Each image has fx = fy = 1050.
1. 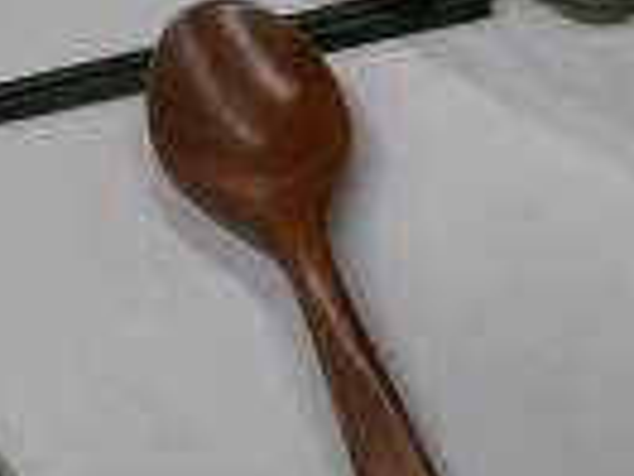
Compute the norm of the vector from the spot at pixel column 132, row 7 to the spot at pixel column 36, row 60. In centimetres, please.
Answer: 2.9
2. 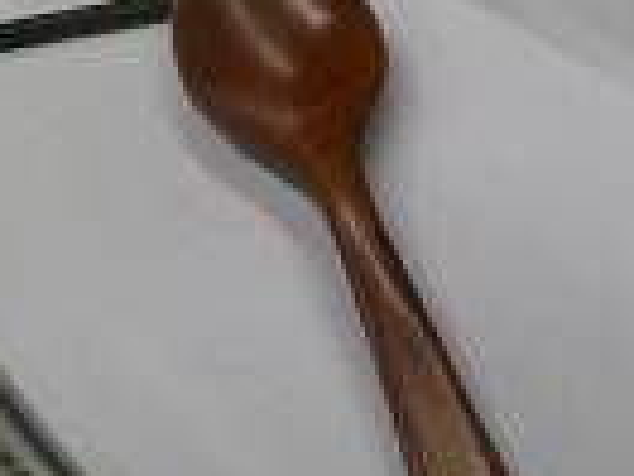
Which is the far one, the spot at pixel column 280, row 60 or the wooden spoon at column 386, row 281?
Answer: spot at pixel column 280, row 60
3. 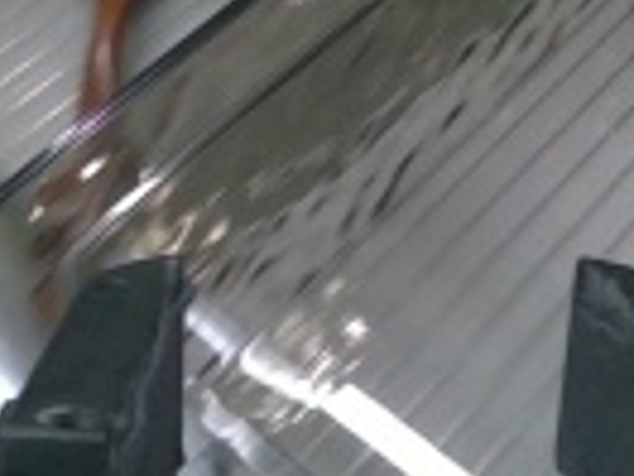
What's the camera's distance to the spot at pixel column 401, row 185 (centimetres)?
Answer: 26.9
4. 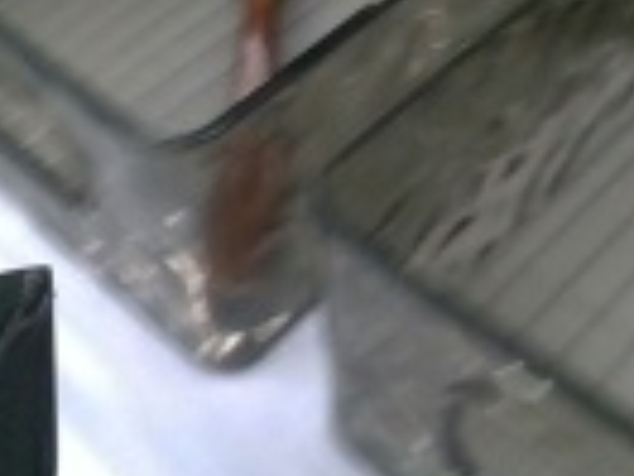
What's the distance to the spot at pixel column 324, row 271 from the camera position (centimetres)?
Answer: 17.0
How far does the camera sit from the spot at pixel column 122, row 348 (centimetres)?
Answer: 23.4
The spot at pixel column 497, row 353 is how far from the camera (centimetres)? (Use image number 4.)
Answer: 14.6
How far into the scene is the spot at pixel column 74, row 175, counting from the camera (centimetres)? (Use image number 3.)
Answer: 19.1
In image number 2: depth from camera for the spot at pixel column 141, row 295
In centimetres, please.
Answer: 18.5
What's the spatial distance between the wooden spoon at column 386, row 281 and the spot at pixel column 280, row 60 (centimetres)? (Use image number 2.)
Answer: 5.1
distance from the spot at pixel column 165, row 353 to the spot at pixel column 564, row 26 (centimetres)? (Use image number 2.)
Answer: 10.9
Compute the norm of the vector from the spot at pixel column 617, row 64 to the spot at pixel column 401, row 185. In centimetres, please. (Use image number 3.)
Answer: 7.2
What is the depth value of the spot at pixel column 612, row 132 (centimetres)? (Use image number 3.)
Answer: 27.6
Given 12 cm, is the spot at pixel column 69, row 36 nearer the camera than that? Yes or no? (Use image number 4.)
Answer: No
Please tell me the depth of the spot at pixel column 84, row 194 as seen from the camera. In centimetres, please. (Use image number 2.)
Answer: 20.4
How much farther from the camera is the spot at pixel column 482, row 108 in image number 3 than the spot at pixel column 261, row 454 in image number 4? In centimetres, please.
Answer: 6.4
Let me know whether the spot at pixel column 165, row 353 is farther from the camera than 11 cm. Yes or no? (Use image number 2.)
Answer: Yes
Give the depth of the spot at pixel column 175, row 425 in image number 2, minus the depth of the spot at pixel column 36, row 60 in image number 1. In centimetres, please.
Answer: -10.2
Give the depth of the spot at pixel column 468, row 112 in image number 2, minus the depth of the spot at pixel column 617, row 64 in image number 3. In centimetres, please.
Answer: -8.3
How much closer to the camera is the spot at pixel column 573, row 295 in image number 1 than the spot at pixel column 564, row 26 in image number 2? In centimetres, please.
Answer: 3.2
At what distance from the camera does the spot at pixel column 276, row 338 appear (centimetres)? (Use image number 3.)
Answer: 24.7
